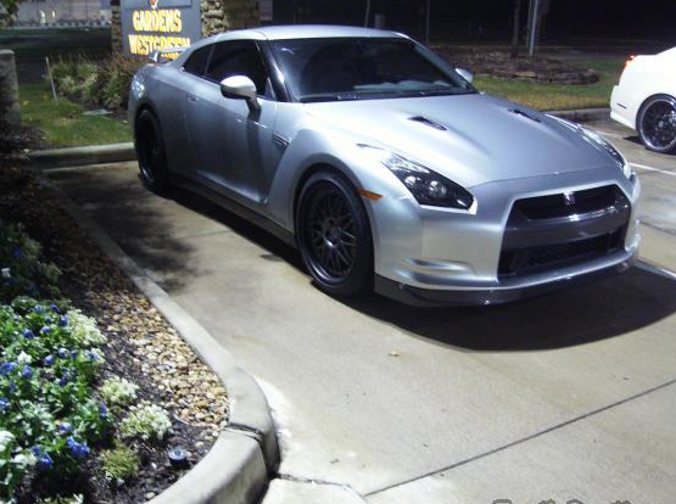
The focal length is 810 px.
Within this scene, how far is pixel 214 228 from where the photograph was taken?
655cm

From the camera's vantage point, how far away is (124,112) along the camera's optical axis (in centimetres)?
1110

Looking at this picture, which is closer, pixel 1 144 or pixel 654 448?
pixel 654 448

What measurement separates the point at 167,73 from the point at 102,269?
2.41 metres

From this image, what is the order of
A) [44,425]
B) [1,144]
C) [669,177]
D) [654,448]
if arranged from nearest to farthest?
[44,425]
[654,448]
[1,144]
[669,177]

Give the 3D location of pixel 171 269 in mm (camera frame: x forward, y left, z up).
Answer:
(5648, 1168, -124)

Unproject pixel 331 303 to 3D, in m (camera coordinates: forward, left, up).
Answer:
(5.06, 0.04, -0.32)

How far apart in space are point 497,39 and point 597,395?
103 ft

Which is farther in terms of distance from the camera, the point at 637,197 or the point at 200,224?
the point at 200,224

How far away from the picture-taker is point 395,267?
450 centimetres

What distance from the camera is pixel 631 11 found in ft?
131

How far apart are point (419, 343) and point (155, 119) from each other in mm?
3667

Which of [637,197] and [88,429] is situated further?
[637,197]

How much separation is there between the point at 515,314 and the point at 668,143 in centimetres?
582

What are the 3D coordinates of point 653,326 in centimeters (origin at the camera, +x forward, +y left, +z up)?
(484, -188, -45)

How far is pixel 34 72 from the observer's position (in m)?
16.9

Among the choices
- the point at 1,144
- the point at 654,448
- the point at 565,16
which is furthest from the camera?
the point at 565,16

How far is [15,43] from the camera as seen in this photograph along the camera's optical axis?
73.8 ft

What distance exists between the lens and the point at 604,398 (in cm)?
399

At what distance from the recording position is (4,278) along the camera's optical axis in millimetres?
4132

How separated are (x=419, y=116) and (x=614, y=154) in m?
1.28

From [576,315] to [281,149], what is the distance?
2.16m

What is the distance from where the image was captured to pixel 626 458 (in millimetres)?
3493
